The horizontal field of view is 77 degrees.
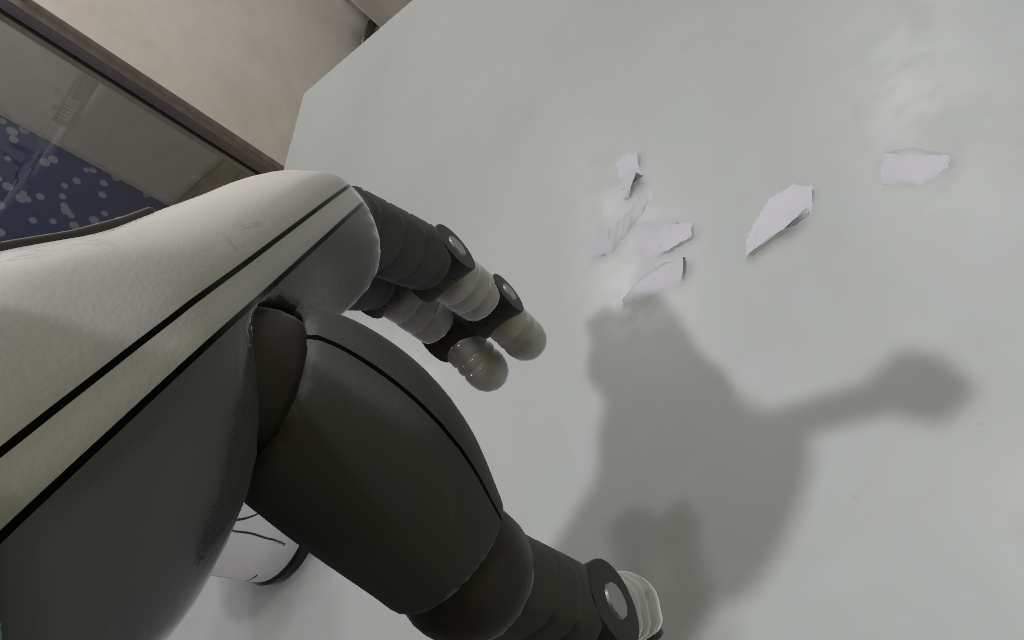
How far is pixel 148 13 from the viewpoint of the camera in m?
2.097

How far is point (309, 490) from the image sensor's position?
8.2 centimetres

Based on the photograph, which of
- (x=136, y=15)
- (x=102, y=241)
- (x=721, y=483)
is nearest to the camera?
(x=102, y=241)

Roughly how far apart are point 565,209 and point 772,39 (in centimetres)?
16.1

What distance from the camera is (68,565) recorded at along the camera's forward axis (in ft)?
0.175

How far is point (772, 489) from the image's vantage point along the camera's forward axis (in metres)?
0.276

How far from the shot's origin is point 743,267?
332 mm

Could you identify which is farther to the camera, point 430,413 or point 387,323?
point 387,323

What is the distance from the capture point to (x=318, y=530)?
0.279 feet

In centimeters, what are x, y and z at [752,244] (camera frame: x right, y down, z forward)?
(12.4, -3.9, 33.3)

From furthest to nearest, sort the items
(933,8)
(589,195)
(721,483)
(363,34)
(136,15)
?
(363,34) → (136,15) → (589,195) → (933,8) → (721,483)

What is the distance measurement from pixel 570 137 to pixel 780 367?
24.9 cm

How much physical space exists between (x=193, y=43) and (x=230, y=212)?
2530 millimetres

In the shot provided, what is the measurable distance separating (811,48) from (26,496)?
1.348ft

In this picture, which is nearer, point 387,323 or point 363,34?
point 387,323

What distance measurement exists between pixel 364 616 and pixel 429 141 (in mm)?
413

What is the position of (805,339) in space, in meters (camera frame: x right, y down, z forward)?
(0.134, 0.009, 0.295)

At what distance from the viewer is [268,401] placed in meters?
0.080

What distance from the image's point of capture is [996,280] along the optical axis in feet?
0.837

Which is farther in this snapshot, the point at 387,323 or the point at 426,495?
the point at 387,323

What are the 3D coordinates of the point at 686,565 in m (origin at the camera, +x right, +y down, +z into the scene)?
(0.078, 0.109, 0.286)

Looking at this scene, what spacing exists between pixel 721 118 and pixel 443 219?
241 mm

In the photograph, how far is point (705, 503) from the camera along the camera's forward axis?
293 millimetres
